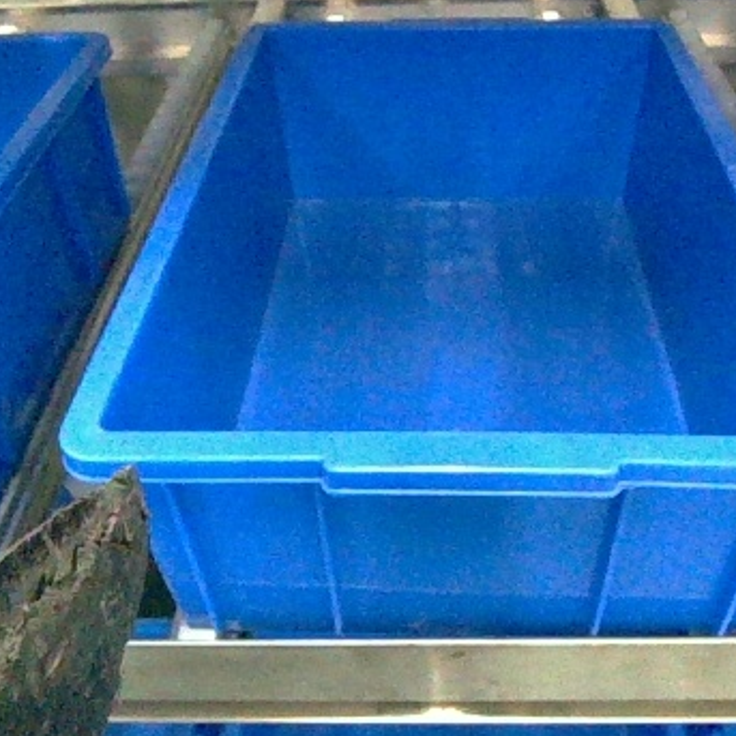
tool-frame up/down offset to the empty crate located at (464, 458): down by 0.149 metres
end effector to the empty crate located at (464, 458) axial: 0.196 metres
